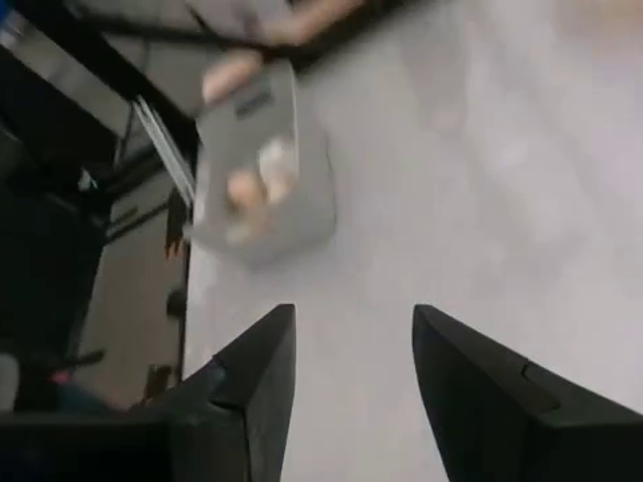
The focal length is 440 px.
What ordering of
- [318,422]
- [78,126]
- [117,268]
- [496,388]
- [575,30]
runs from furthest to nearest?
[78,126], [117,268], [575,30], [318,422], [496,388]

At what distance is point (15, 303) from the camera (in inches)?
79.49

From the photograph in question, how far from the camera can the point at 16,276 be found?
81.26 inches

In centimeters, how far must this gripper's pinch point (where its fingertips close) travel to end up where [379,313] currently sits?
26.6

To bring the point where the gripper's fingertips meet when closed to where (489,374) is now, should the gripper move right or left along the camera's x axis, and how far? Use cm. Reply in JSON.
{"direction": "right", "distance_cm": 1.8}

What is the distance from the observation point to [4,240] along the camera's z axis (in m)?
2.074

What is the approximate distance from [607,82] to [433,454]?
1.086ft

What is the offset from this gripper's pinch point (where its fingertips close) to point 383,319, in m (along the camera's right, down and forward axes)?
(0.043, 0.046, 0.255)

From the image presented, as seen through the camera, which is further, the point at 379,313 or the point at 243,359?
the point at 379,313

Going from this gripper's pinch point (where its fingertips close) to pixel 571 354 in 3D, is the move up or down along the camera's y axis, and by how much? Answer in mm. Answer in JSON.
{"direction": "down", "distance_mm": 55}

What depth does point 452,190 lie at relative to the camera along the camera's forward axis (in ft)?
1.289

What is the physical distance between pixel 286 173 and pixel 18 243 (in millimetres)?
2235

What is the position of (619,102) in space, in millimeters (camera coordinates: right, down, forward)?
(240, -112, 351)

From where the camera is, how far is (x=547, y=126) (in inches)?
14.75

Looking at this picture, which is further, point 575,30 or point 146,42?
point 146,42

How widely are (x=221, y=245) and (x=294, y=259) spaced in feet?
0.254

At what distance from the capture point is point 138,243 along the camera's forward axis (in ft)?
7.091

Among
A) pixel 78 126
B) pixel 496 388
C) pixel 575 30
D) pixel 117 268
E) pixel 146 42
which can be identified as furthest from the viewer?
pixel 78 126

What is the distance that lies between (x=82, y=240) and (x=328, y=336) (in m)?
2.439

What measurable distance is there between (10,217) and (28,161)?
1.821 metres

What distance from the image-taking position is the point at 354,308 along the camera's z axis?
384 mm

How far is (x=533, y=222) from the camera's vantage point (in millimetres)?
339

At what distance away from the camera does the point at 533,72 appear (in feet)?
1.346

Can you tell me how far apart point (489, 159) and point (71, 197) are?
672 millimetres

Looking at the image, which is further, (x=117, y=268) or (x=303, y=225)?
(x=117, y=268)

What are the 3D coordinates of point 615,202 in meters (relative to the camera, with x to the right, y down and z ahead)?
(0.213, -0.028, 0.315)

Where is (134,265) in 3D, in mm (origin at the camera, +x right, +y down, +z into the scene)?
(-904, 120, 2078)
